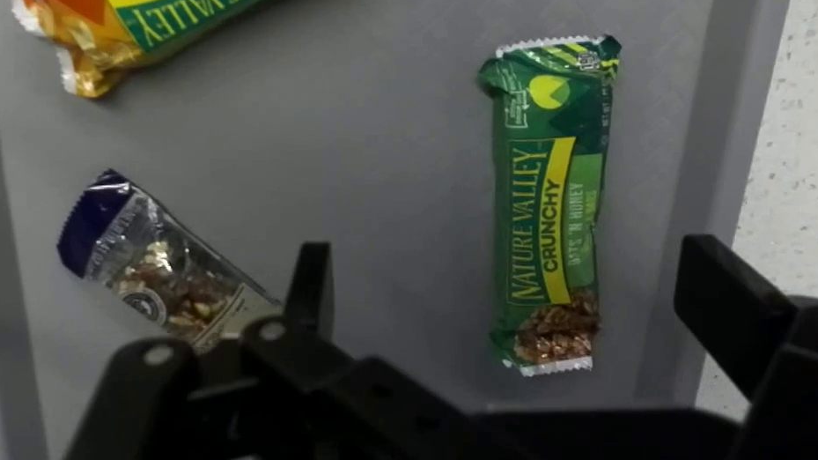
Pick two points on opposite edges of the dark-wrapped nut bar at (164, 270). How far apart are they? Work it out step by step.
Actual span: about 3.6 cm
Edges: (134, 310), (193, 233)
Span in the image = sqrt((193 - 134)^2 + (310 - 233)^2) = 97 px
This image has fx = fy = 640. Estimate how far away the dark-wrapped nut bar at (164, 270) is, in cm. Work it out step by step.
Depth = focal length * actual span / span in the image = 640 * 3.6 / 97 = 23.8 cm
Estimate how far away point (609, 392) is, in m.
0.296
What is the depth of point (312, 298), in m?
0.127
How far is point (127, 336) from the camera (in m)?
0.270
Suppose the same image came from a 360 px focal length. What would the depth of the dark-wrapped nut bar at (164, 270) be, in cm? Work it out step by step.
Depth = focal length * actual span / span in the image = 360 * 3.6 / 97 = 13.4 cm
